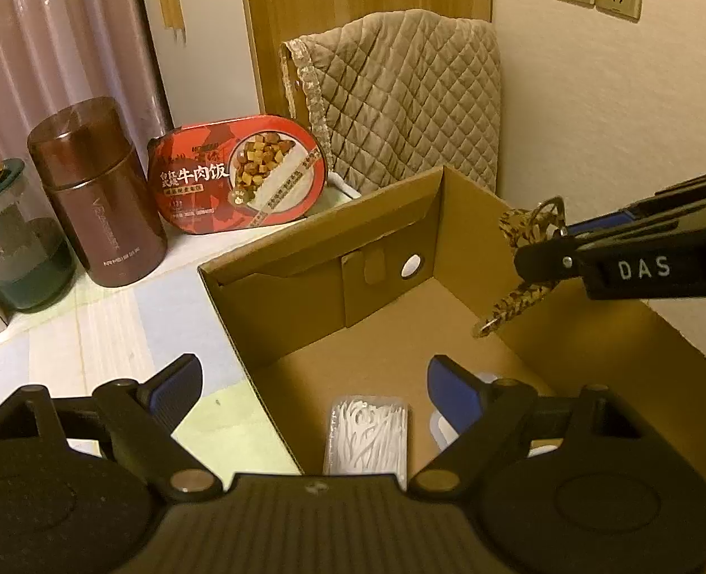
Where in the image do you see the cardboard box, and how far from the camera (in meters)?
(602, 330), 0.255 meters

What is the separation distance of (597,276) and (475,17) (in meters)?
0.725

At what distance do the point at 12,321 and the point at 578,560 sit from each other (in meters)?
0.558

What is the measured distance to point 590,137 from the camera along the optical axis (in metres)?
0.650

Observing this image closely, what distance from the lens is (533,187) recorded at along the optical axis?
823 millimetres

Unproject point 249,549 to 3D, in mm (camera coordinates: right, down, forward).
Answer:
(-13, 36, 47)

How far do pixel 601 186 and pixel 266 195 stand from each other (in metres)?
0.615

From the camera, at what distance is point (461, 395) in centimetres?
11.7

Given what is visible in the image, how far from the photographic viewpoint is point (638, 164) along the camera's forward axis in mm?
590

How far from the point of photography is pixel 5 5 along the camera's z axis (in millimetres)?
646

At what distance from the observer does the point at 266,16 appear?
1.489ft

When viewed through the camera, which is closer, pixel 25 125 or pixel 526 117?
pixel 526 117

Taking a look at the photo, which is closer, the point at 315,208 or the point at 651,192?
the point at 315,208

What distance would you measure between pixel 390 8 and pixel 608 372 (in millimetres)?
581

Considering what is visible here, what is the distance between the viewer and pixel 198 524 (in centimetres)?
5.0

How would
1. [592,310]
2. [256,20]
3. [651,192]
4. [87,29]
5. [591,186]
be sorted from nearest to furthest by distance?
[592,310], [256,20], [651,192], [591,186], [87,29]

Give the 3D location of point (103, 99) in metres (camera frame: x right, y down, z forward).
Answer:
(-0.260, -0.195, 0.352)

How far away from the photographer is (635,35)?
18.45 inches
